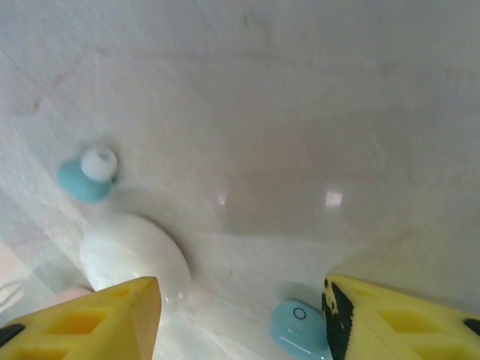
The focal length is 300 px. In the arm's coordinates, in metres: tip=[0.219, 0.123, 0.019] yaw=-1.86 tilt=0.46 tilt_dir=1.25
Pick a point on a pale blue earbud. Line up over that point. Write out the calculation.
Pale blue earbud: at (298, 330)
Spot straight below the gripper: (256, 268)
Offset right in the picture: about 0.018 m
Offset up in the picture: about -0.014 m
Picture right, in the arm's axes = (cos(yaw), sin(yaw)) = (cos(-1.86), sin(-1.86)) = (-0.285, -0.958)
Picture up, in the arm's axes = (-sin(yaw), cos(yaw)) = (0.958, -0.285)
Move = offset right * picture right + offset up * picture up = 0.018 * (-0.285, -0.958) + (-0.014) * (0.958, -0.285) = (-0.019, -0.013) m
New position = tip + move = (0.219, 0.123) + (-0.019, -0.013) = (0.200, 0.110) m
Distance to move = sqrt((-0.019)^2 + (-0.013)^2) = 0.023 m
Lined up before the move (within 0.02 m)? 0.023 >= 0.02, so no
